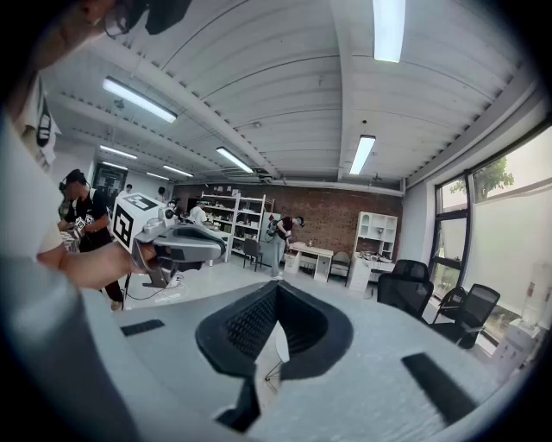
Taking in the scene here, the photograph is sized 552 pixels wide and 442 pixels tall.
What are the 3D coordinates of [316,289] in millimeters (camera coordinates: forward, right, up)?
(2536, 835, -1640)

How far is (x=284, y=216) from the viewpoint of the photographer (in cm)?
410.7

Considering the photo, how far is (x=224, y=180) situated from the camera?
503.5 centimetres

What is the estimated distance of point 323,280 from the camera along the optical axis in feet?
9.85

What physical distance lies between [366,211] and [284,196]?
250.7 centimetres

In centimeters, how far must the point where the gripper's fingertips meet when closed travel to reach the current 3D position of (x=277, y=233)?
292.6

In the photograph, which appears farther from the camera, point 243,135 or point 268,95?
point 243,135

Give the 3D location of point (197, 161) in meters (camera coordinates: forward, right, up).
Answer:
(3.662, -2.619, 1.703)

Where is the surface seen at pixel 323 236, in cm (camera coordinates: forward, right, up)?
(359.2, 127.6, -65.1)

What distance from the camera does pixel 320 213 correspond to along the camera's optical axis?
3.68 m

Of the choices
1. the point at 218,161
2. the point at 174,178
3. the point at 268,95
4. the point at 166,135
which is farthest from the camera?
the point at 174,178

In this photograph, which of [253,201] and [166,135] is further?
[253,201]

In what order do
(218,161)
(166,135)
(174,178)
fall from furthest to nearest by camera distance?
(174,178)
(218,161)
(166,135)

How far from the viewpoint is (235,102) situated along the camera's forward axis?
1.49 meters

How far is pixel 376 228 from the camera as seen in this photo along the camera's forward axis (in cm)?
289.7

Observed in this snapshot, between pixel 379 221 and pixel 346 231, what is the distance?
0.94 meters

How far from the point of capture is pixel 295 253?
333.3cm

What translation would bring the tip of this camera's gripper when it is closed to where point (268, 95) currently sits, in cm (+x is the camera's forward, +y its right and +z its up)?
(123.1, -12.2, 159.9)

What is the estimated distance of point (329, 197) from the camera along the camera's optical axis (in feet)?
11.88

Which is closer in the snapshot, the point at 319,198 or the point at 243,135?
the point at 243,135

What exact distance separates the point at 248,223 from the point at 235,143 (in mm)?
2332

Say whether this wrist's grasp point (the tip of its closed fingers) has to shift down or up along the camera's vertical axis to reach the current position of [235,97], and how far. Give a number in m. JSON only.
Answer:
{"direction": "up", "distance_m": 1.679}

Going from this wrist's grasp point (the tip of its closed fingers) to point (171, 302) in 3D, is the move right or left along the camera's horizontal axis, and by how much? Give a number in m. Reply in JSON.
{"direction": "left", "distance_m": 1.444}

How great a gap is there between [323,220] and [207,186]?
183.69 inches

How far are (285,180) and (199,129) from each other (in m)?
2.59

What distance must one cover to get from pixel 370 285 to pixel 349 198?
246.3 centimetres

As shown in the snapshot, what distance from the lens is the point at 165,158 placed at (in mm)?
3683
